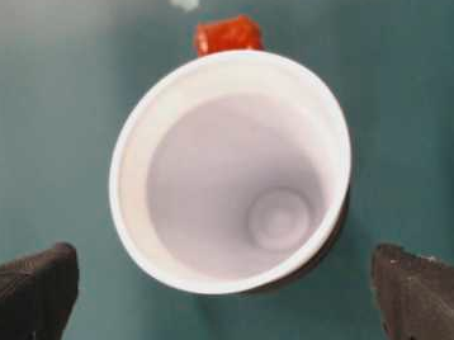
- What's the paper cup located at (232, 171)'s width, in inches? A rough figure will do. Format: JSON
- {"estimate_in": 3}
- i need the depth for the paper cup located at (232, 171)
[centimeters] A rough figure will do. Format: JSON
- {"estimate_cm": 30}
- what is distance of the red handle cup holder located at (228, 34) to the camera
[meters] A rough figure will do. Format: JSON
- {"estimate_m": 0.27}
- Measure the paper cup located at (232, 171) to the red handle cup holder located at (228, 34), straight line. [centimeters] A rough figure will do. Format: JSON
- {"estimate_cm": 5}
